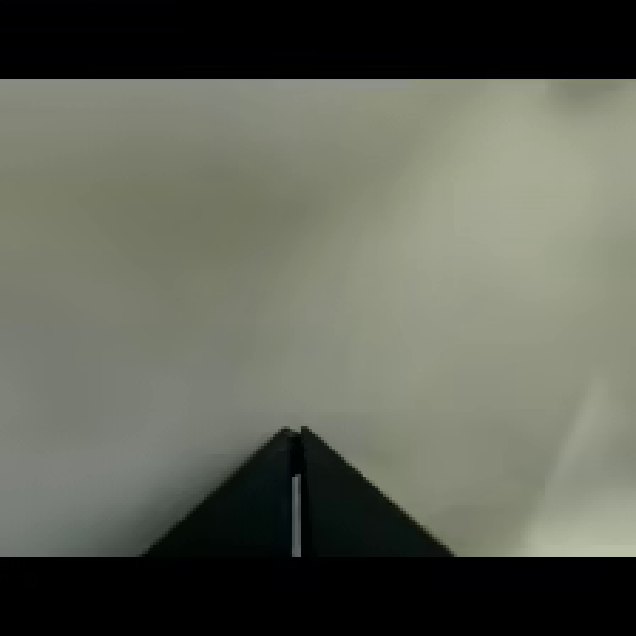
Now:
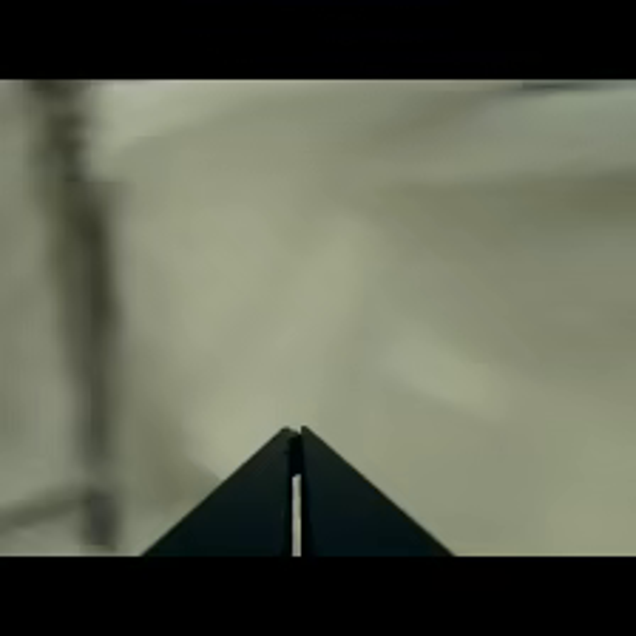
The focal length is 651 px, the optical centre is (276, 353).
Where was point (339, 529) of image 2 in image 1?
on the gripper
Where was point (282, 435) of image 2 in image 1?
on the gripper
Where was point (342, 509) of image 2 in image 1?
on the gripper
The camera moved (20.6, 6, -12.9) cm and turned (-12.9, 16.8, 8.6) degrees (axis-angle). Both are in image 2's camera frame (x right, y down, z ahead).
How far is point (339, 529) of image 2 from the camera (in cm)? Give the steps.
Same point in image 1: it moves with the camera, so can't triangulate
Depth ≈ 13.0 cm
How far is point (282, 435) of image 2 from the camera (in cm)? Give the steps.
Same point in image 1: it moves with the camera, so can't triangulate
Depth ≈ 18.8 cm
